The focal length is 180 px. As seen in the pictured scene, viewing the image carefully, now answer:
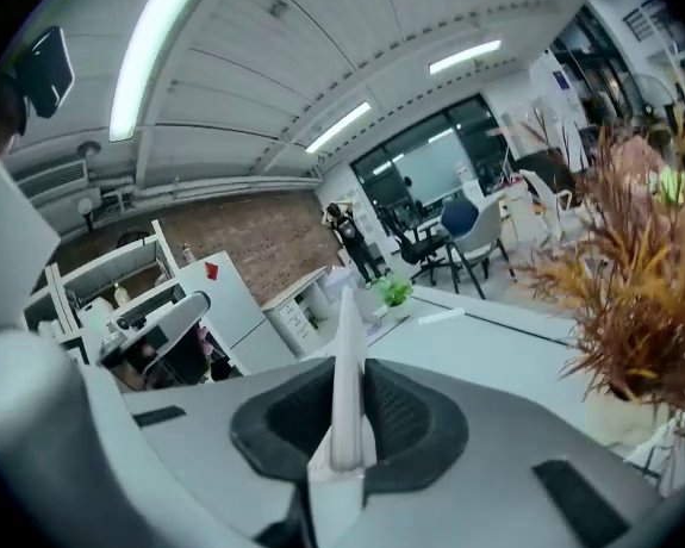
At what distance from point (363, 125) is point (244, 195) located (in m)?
2.659

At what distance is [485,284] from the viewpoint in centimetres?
145.4

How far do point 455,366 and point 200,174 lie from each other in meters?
3.302

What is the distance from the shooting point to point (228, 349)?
136.5 cm

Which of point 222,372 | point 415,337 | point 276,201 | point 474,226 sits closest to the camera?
point 415,337

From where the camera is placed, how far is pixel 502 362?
175mm

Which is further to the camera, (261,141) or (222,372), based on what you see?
(261,141)

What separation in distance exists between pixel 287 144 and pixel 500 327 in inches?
122.40

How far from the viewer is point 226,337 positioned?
4.655 feet

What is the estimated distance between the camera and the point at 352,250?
2.784 metres

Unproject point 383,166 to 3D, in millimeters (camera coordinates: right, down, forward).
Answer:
(893, -2463, 3657)

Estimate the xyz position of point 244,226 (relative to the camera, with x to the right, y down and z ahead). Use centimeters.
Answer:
(-151.8, -72.0, 257.8)

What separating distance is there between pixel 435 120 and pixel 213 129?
3.917 meters

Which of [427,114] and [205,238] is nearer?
[205,238]

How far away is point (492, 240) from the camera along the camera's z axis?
1023 mm

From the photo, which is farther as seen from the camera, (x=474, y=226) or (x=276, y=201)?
(x=276, y=201)

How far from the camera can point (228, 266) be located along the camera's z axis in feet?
5.378

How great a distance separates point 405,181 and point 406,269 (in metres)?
2.141

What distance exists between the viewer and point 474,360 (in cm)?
20.6

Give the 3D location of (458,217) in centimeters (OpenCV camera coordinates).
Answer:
(124.7, -61.8, 167.6)

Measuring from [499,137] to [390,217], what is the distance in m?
3.357

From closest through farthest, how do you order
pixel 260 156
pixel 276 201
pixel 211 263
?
pixel 211 263, pixel 260 156, pixel 276 201

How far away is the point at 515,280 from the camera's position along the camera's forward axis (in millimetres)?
1232
